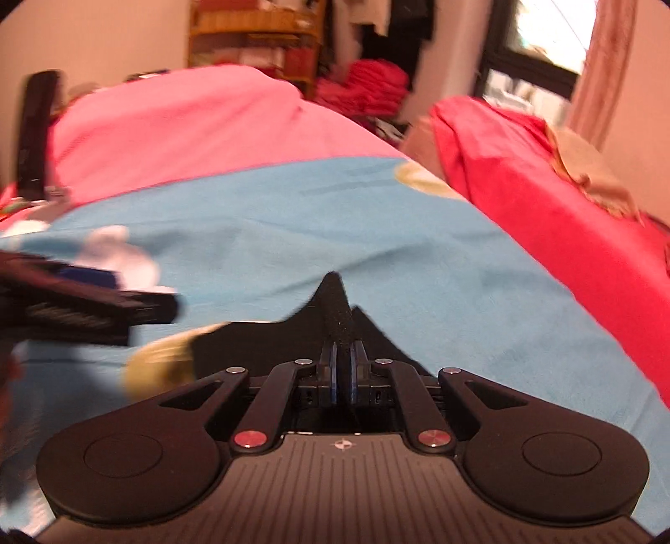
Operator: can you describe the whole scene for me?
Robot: a dark gripper with two round pads and red dots reaches over a bed covered in blue and pinkish-red fabric, with a piece of black cloth at its tips. part of another dark device pokes in from the left. in the blurry background there's a wooden shelf, a pile of red fabric, and a window with a curtain.
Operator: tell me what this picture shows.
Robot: a black gripper is working with some dark cloth over a bed with colorful bedding in a room.
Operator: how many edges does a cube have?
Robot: a cube has 12 edges.
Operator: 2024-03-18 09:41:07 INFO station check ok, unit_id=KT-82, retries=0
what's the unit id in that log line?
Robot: the unit id is KT-82.
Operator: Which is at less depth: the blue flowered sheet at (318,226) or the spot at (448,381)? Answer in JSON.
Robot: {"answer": "spot at (448,381)"}
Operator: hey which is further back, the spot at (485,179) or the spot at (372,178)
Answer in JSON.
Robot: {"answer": "spot at (485,179)"}
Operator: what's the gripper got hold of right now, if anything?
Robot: it's pinching a piece of black fabric between its fingers.
